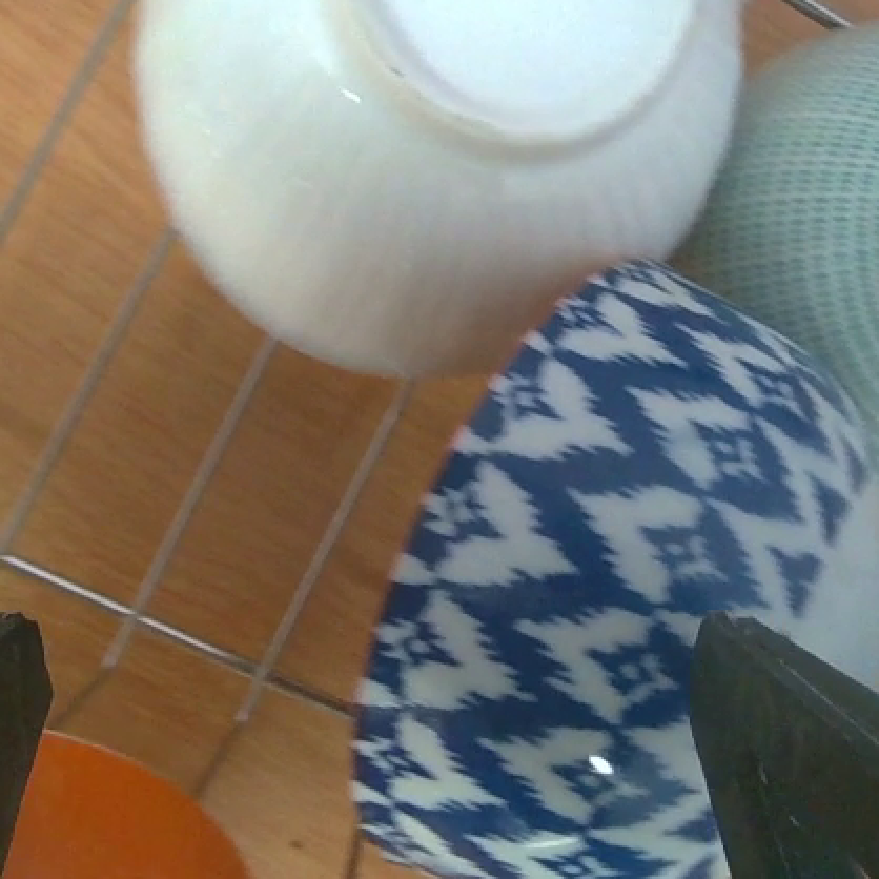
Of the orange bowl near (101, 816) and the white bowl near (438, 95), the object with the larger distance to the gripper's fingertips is the white bowl.
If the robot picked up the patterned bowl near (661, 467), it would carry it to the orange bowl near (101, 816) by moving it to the left in the frame.
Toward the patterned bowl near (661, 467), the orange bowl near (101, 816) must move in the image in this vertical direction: up.
